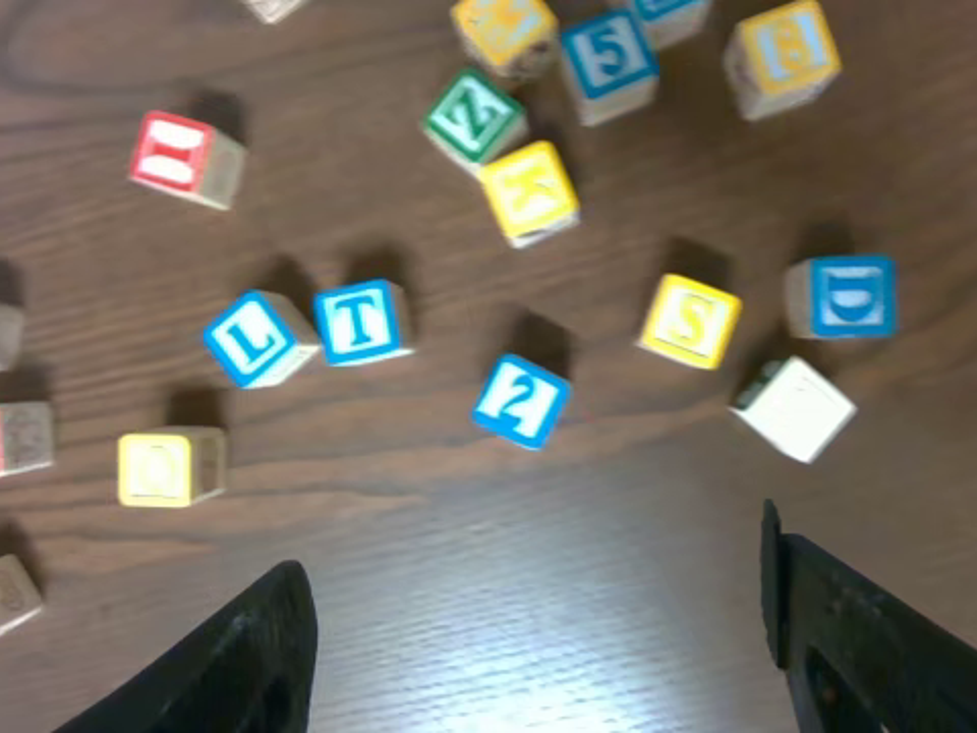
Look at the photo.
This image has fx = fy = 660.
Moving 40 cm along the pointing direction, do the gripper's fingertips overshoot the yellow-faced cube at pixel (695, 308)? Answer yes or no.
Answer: yes
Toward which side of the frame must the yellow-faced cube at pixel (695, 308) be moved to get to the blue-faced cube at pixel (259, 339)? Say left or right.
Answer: left
